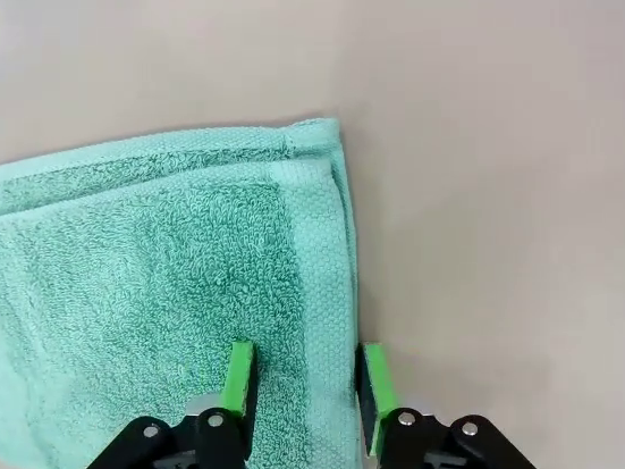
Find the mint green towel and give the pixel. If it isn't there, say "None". [137, 258]
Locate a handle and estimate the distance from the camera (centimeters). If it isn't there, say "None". None
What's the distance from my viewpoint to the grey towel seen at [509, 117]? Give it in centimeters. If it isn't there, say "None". None
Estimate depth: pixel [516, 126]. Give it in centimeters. 12.5 cm
